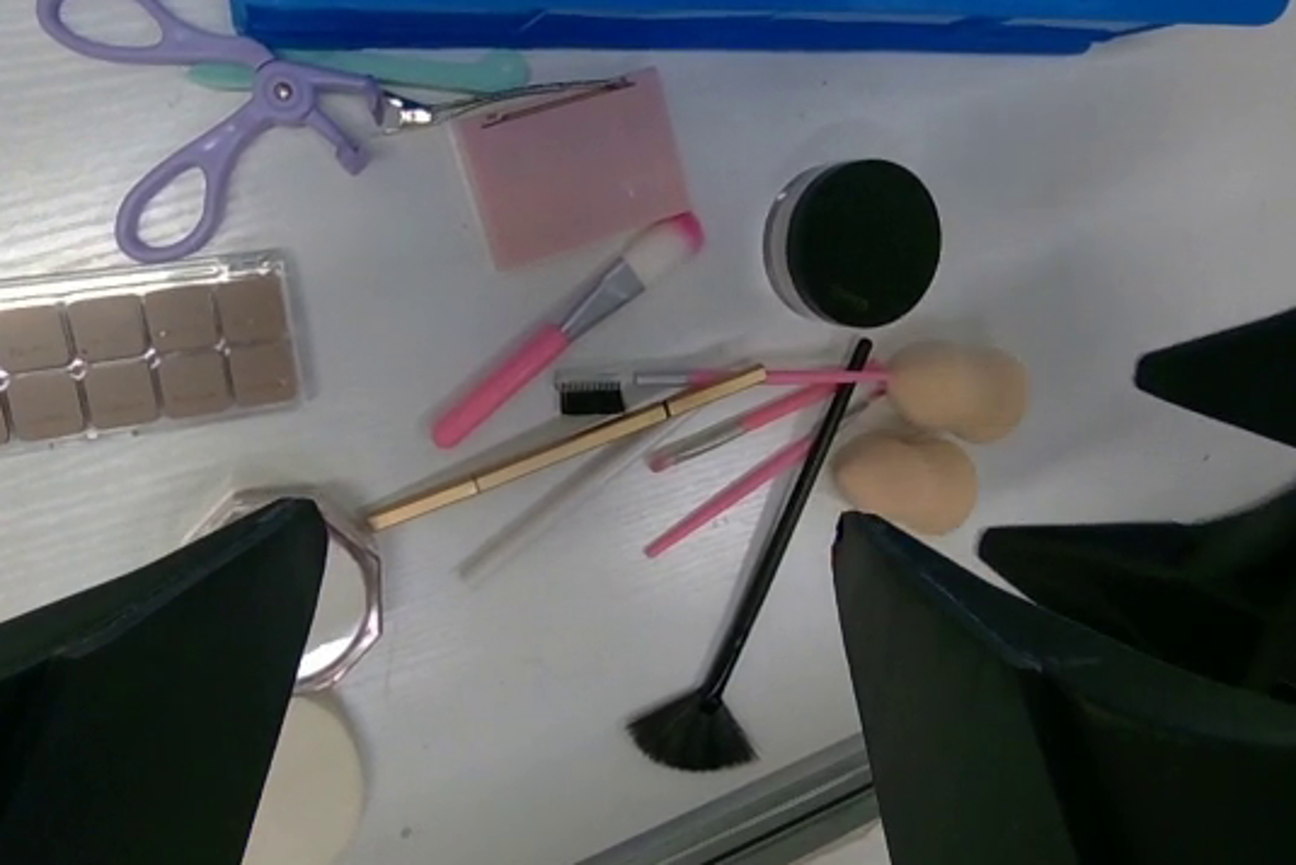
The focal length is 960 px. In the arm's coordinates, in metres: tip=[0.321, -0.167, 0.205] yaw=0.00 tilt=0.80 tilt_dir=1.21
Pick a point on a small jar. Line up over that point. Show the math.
Small jar: pixel (856, 241)
Going straight down, the gripper lands at: (401, 390)
Gap right in the image: about 0.161 m
Gap up in the image: about 0.053 m
Image right, in the arm's axes = (cos(yaw), sin(yaw)) = (cos(0.00), sin(0.00)) = (1.000, 0.000)
Image up, in the arm's axes = (-sin(yaw), cos(yaw)) = (0.000, 1.000)
Move = gap right * image right + gap up * image up = 0.161 * (1.000, 0.000) + 0.053 * (0.000, 1.000) = (0.161, 0.053) m
Target = tip + move = (0.321, -0.167) + (0.161, 0.053) = (0.482, -0.114) m
Distance to move = sqrt(0.161^2 + 0.053^2) = 0.169 m
Lined up before moving (within 0.02 m)? 0.169 >= 0.02, so no
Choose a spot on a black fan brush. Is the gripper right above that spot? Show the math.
Black fan brush: pixel (689, 732)
Going straight down, the gripper lands at: (401, 390)
Gap right in the image: about 0.113 m
Gap up in the image: about -0.147 m
Image right, in the arm's axes = (cos(yaw), sin(yaw)) = (cos(0.00), sin(0.00)) = (1.000, 0.000)
Image up, in the arm's axes = (-sin(yaw), cos(yaw)) = (0.000, 1.000)
Move = gap right * image right + gap up * image up = 0.113 * (1.000, 0.000) + (-0.147) * (0.000, 1.000) = (0.113, -0.147) m
Target = tip + move = (0.321, -0.167) + (0.113, -0.147) = (0.434, -0.314) m
Distance to move = sqrt(0.113^2 + (-0.147)^2) = 0.185 m
Lined up (within 0.02 m)? 0.185 >= 0.02, so no
